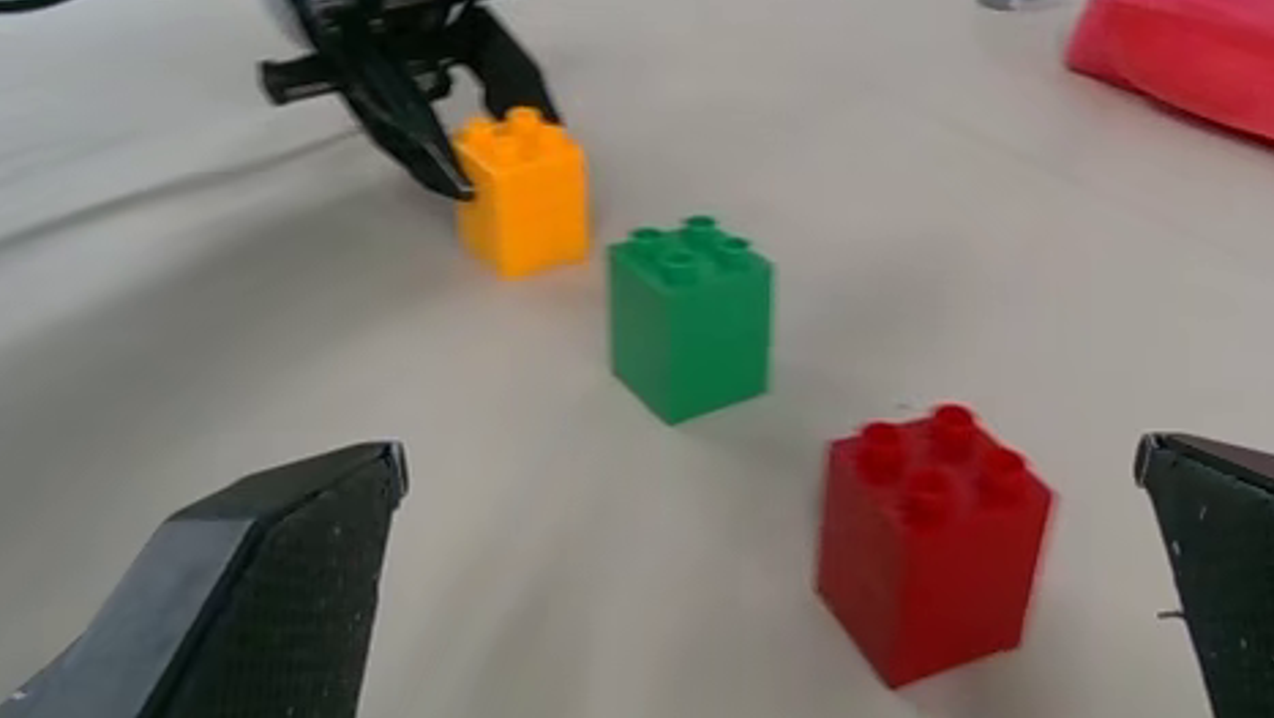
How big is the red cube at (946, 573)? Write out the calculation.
Real span ≈ 4.9 cm
Endpoints: (897, 427), (975, 660)
Span in pixels = √((975 − 897)² + (660 − 427)²) = 246 px
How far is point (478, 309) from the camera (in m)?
0.333
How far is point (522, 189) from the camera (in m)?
0.336
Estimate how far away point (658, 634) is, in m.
0.219
